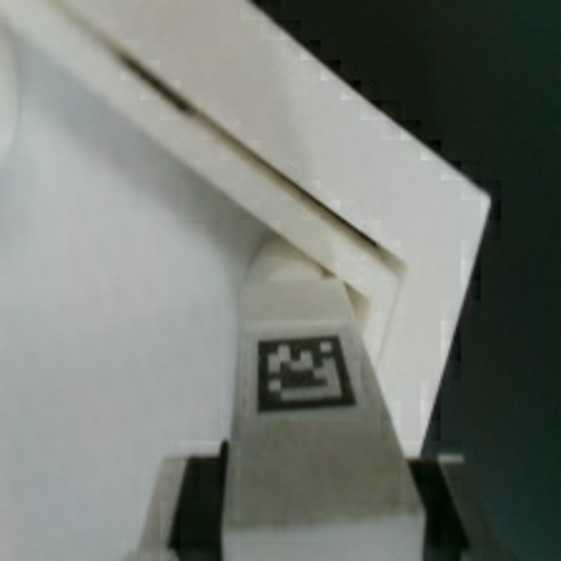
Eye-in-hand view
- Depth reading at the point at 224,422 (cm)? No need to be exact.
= 16
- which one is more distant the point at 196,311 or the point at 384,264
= point at 196,311
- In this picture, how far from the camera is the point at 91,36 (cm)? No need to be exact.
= 11
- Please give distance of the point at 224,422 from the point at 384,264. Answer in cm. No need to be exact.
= 7
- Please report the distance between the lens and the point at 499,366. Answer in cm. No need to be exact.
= 16
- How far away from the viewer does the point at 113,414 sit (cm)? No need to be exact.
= 15
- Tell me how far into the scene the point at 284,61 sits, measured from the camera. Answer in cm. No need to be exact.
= 11
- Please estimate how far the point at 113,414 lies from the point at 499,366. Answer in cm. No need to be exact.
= 15
